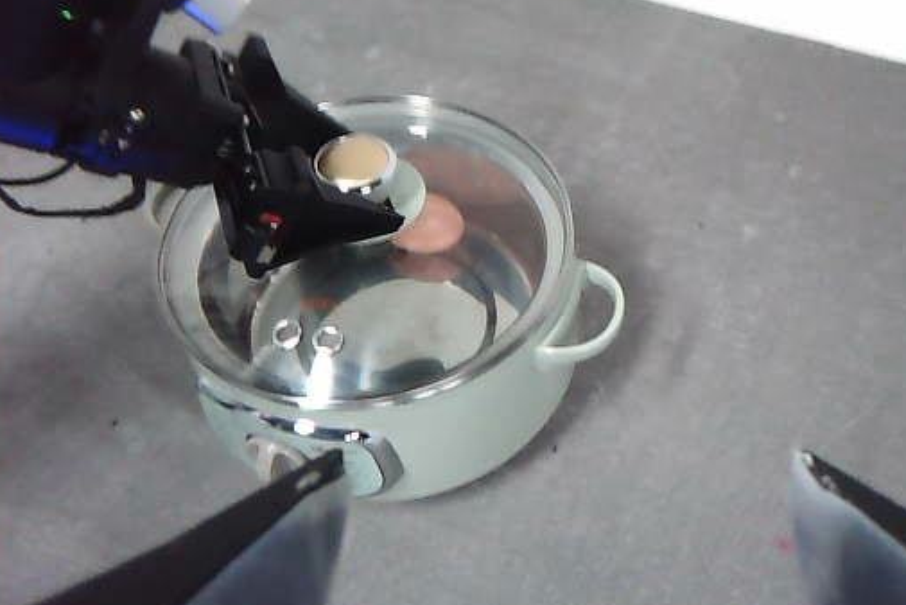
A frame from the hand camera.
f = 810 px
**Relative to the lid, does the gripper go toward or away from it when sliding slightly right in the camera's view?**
Away from.

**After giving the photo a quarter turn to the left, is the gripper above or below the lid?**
Above.

